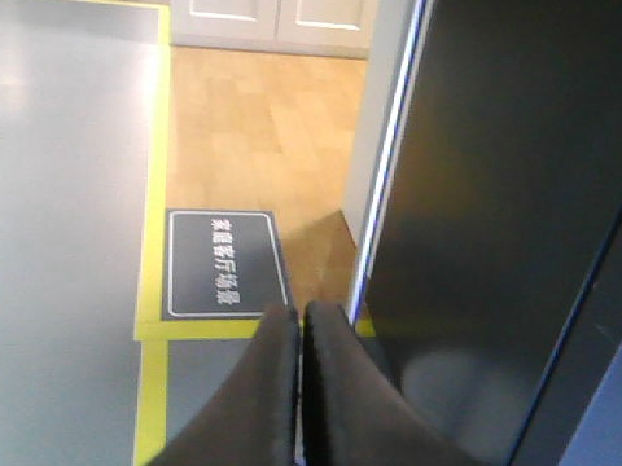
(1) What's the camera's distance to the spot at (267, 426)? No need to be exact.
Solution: 8 cm.
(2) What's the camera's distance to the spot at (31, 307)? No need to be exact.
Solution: 142 cm.
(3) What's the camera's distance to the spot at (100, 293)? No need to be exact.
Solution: 148 cm.
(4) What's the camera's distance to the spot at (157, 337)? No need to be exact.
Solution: 139 cm.
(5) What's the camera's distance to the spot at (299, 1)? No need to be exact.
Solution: 288 cm.
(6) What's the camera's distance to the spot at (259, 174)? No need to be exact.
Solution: 200 cm.
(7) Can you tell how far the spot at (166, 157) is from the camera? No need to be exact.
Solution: 201 cm.
